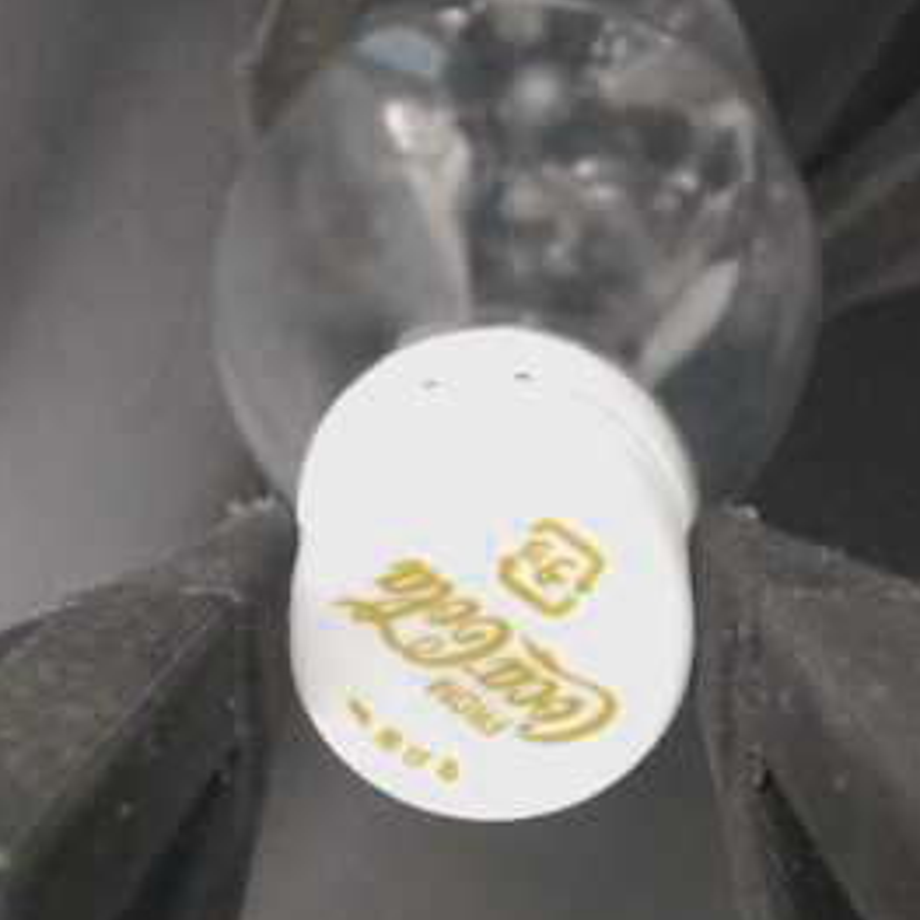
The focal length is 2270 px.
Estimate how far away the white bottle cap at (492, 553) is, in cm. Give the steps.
Physical size: about 3.5 cm
Edges: (486, 820), (498, 327)
Size in pixels = sqrt((498 - 486)^2 + (820 - 327)^2) = 493 px
Depth = focal length * physical size / size in pixels = 2270 * 3.5 / 493 = 16.1 cm
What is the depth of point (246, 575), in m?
0.142
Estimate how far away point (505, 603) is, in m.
0.151
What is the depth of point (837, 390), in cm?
32.2
